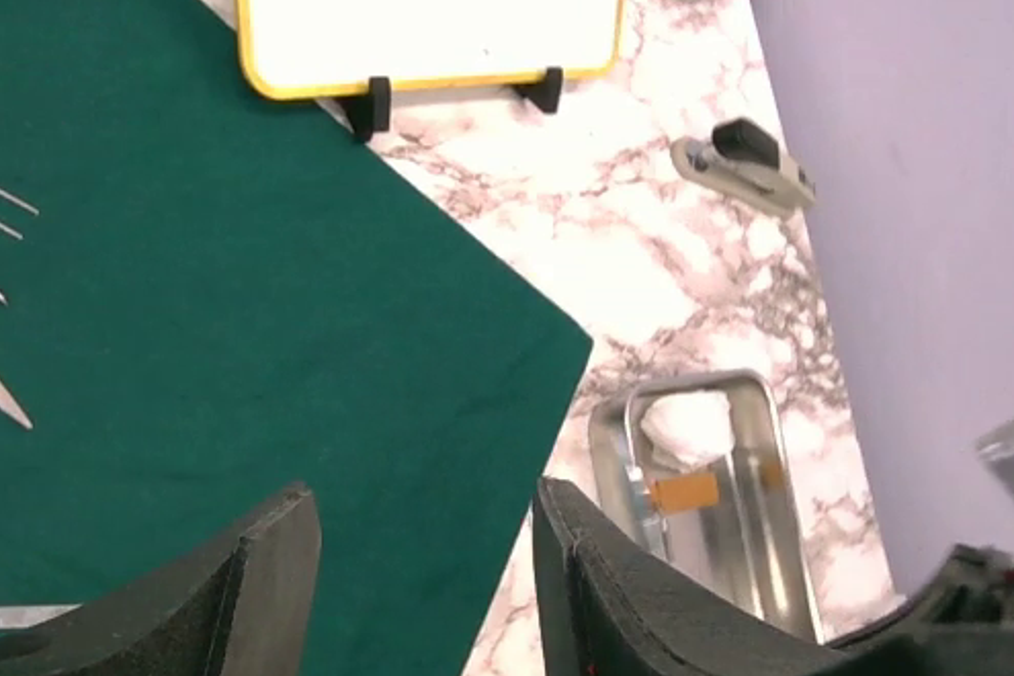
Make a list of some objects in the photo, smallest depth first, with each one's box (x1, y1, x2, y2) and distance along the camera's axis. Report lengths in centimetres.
- white cotton ball: [639, 391, 735, 469], 57.5 cm
- metal tray: [590, 371, 821, 641], 61.9 cm
- silver and black stapler: [670, 119, 815, 219], 64.1 cm

